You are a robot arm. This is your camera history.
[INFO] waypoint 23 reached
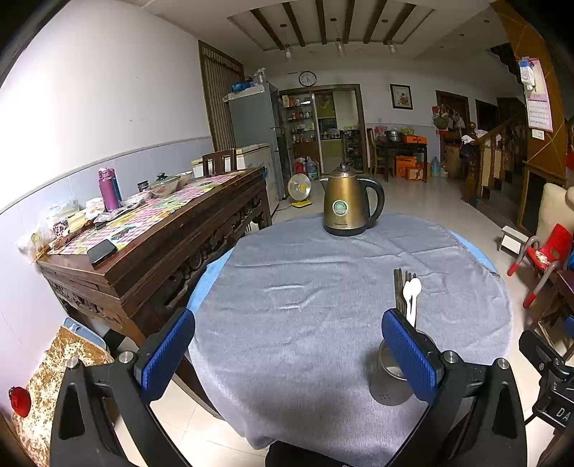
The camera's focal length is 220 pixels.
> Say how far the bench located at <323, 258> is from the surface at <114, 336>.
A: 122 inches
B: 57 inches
B: 57 inches
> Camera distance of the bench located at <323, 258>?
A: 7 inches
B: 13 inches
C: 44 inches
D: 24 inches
D: 24 inches
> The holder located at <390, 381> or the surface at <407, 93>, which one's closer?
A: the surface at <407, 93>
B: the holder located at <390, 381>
B: the holder located at <390, 381>
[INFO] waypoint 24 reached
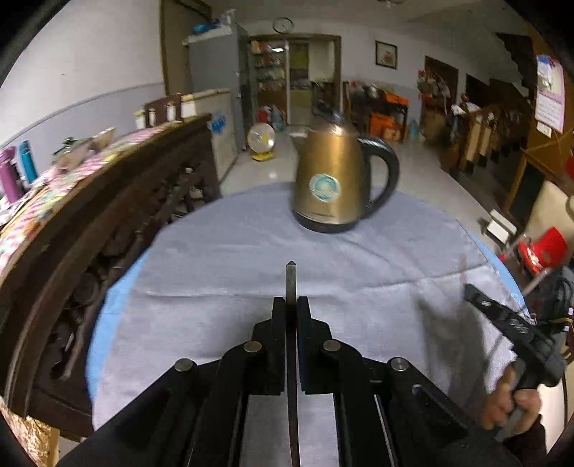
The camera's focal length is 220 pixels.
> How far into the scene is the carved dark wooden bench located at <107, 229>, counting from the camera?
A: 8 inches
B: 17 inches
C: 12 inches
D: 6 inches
C: 12 inches
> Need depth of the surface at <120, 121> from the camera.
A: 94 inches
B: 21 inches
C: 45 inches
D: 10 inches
C: 45 inches
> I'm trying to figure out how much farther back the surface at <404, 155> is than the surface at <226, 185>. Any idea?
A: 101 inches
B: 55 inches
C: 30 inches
C: 30 inches
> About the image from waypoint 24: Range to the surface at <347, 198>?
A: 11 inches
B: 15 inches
B: 15 inches
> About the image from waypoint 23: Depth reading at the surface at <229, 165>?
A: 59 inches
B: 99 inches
A: 59 inches
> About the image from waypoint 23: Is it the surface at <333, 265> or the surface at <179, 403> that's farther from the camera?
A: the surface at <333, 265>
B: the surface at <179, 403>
B: the surface at <179, 403>
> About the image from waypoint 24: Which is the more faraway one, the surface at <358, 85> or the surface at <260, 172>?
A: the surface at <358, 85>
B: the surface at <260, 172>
A: the surface at <358, 85>
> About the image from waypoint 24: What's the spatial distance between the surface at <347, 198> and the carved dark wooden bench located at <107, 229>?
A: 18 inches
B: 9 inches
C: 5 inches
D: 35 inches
A: 18 inches
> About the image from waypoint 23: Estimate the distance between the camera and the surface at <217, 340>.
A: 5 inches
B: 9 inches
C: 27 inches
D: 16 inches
D: 16 inches
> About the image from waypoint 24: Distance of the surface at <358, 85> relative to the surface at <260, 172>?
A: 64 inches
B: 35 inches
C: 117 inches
C: 117 inches
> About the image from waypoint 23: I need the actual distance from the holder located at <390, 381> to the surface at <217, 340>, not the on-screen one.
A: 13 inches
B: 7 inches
A: 13 inches
